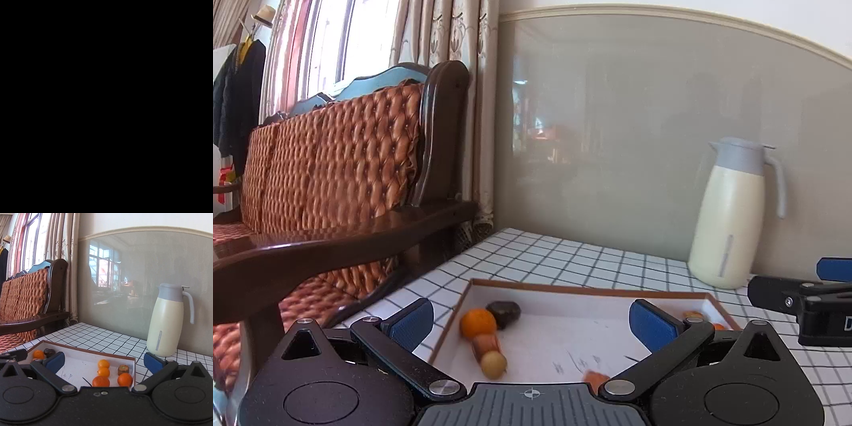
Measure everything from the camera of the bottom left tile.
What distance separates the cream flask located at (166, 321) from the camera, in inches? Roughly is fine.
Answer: From the viewpoint of this photo, the cream flask located at (166, 321) is 15 in away.
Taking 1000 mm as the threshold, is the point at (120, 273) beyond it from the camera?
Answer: no
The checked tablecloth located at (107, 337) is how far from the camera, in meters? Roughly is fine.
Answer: Relative to the camera, the checked tablecloth located at (107, 337) sits at a depth of 0.57 m.
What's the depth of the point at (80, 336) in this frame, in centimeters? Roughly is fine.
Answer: The camera is separated from the point at (80, 336) by 57 cm.
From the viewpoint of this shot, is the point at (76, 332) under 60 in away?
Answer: yes
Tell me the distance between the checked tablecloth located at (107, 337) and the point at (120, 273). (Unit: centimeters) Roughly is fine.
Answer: From the checked tablecloth located at (107, 337) to the point at (120, 273) it is 33 cm.
